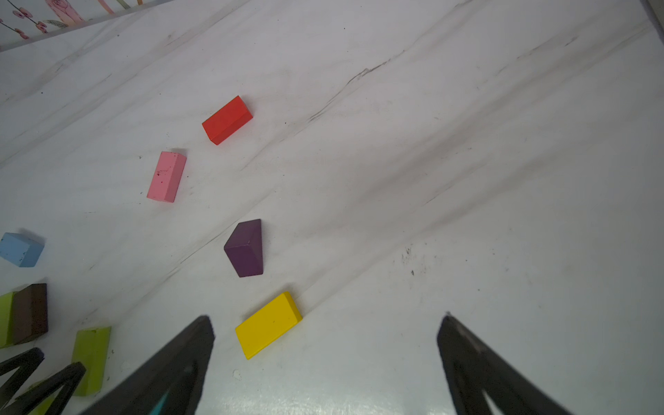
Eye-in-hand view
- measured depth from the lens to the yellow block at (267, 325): 22 cm
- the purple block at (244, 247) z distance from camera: 24 cm
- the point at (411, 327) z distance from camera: 21 cm
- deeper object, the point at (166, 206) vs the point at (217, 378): the point at (166, 206)
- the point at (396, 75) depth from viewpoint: 28 cm
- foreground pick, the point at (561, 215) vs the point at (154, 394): the point at (154, 394)
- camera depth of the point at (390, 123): 27 cm
